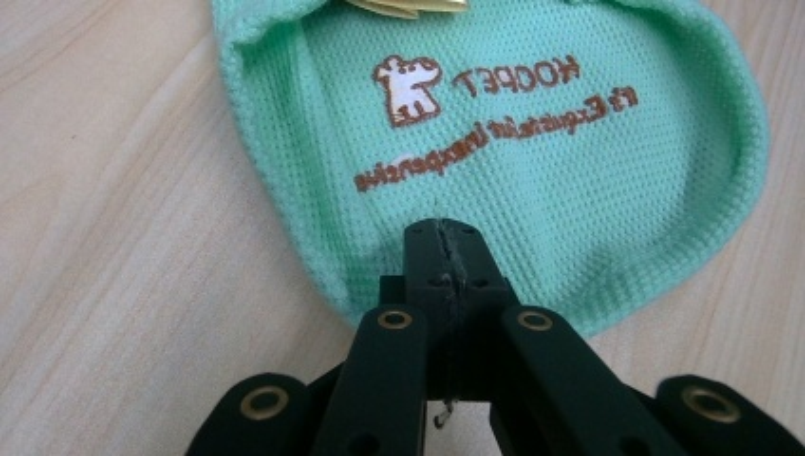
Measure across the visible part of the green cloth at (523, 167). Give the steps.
Real span ≈ 16.1 cm
Edge pixels: (257, 167), (764, 167)
Span in pixels = 764 - 257 = 507 px
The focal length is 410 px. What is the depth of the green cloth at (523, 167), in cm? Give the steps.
Depth = focal length × real span / span in pixels = 410 × 16.1 / 507 = 13.0 cm
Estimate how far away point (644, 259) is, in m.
0.124
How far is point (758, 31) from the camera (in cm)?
15.3
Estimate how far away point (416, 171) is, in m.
0.116
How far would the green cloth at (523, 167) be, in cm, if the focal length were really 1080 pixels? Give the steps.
Depth = focal length × real span / span in pixels = 1080 × 16.1 / 507 = 34.3 cm
